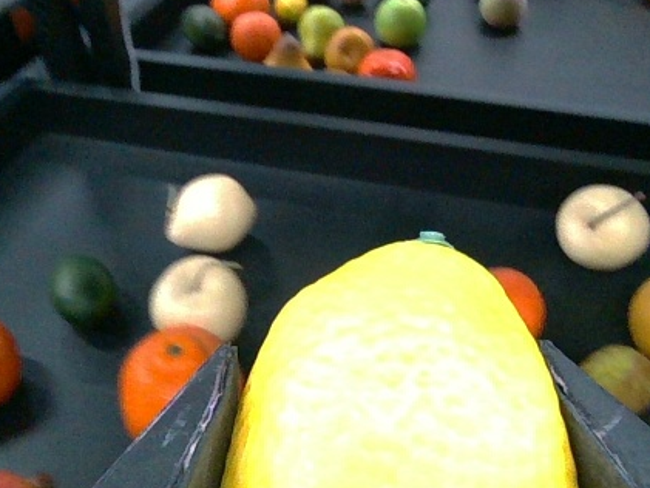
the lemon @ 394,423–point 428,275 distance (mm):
26
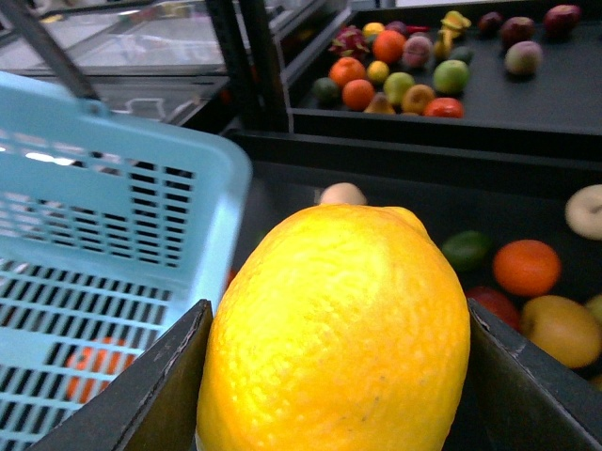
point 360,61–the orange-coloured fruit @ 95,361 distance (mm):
1101
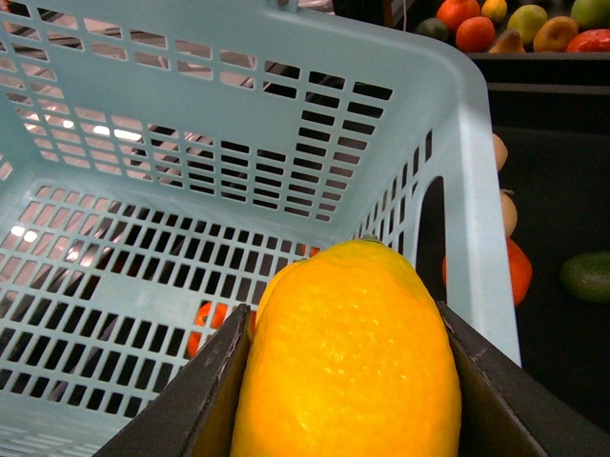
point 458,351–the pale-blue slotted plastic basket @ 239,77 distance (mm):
237
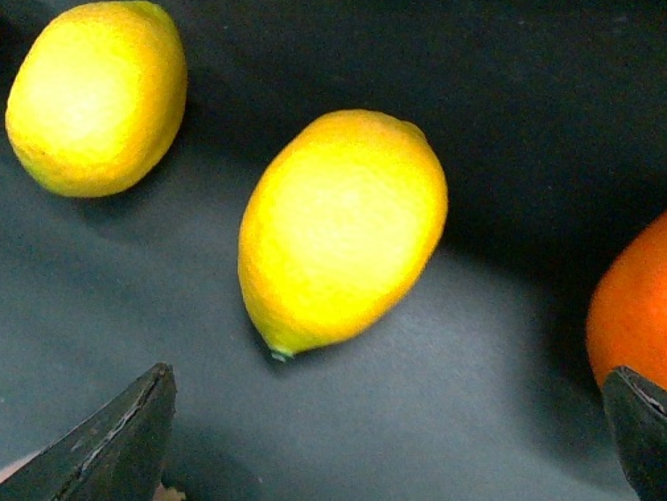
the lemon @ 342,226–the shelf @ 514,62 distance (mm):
144
